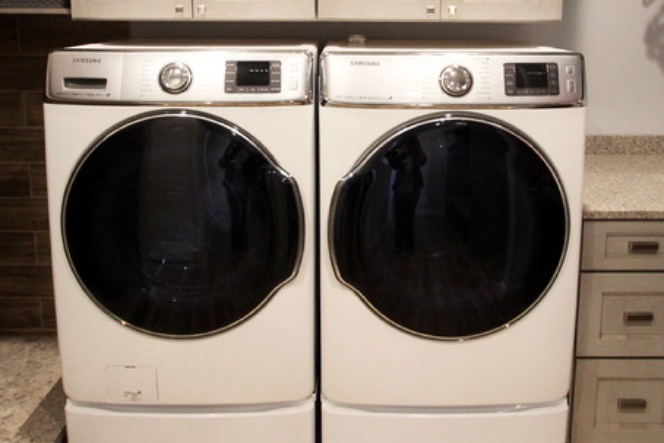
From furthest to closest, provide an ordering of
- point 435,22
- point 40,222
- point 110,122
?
point 40,222
point 435,22
point 110,122

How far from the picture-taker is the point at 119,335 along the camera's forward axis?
5.69ft

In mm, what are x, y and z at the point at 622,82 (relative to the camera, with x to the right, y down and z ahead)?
(1079, -522, 2227)

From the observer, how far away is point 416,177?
1571 millimetres

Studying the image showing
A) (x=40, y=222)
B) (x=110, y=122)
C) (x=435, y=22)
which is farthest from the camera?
(x=40, y=222)

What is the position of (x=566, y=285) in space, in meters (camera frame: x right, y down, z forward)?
(0.63, 0.16, 1.69)

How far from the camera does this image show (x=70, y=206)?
1.61 meters

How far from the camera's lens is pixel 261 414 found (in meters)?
1.82

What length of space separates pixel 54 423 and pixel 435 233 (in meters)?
1.27

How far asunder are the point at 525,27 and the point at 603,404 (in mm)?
1278

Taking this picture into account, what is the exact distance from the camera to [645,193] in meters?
1.85

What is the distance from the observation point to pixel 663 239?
1.74 metres

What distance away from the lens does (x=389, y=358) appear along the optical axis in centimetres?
175

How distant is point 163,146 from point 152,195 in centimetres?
13

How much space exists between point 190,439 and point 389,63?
1163 mm

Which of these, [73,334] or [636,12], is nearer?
[73,334]

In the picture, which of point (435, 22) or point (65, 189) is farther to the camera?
point (435, 22)

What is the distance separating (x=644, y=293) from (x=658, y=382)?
28cm

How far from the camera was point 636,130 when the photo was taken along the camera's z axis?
2.29m

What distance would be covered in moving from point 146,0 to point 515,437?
5.41 ft

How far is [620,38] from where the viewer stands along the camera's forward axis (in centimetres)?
218

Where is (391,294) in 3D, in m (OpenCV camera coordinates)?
(0.16, 0.18, 1.68)

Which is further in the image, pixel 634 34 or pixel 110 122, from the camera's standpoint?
pixel 634 34
